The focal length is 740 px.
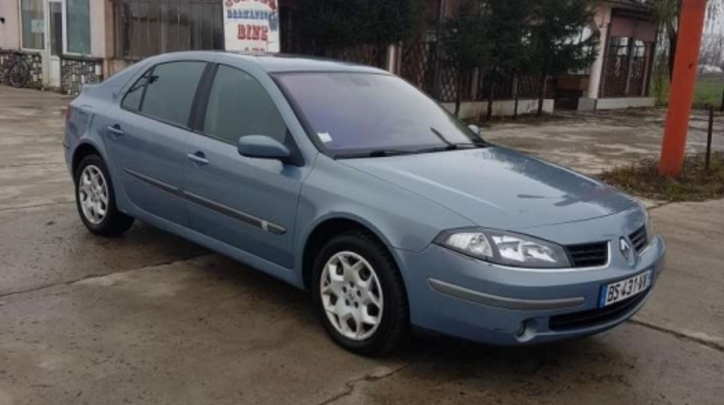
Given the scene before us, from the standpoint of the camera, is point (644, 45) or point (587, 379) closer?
point (587, 379)

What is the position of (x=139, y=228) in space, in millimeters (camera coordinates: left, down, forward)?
(1795, 207, 5977)

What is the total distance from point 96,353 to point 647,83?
80.6ft

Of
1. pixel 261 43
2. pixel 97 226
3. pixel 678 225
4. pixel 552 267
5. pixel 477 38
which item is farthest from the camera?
pixel 477 38

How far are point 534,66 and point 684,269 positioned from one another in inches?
466

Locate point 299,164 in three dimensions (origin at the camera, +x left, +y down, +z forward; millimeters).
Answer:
(342, -204, 4023)

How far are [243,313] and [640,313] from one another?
243cm

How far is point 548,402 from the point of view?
3.40 meters

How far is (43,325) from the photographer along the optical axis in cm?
397

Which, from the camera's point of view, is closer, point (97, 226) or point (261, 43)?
point (97, 226)

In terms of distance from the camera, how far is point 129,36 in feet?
53.5

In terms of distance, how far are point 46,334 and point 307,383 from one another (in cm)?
146

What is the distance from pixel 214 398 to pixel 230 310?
108 centimetres

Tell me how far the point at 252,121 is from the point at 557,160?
7.86 meters

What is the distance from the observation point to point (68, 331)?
12.8 feet

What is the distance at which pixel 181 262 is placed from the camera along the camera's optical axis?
5172 mm

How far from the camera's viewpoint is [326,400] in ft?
10.8

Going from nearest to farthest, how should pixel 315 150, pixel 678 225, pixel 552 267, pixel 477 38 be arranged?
pixel 552 267
pixel 315 150
pixel 678 225
pixel 477 38

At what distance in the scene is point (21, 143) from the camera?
10.4 meters

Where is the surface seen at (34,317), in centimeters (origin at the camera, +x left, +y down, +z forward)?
(181, 63, 408)

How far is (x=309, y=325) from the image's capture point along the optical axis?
4.15 m

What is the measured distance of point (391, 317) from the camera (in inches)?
140

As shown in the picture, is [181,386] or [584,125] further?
[584,125]
